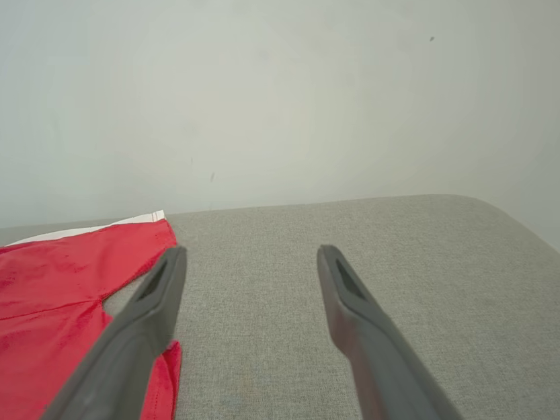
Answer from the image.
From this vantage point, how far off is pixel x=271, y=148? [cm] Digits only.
58.2
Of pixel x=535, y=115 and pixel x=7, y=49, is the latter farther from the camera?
no
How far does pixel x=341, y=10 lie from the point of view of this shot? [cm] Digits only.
49.3
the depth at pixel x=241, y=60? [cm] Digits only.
51.8
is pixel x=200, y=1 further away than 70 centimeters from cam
no
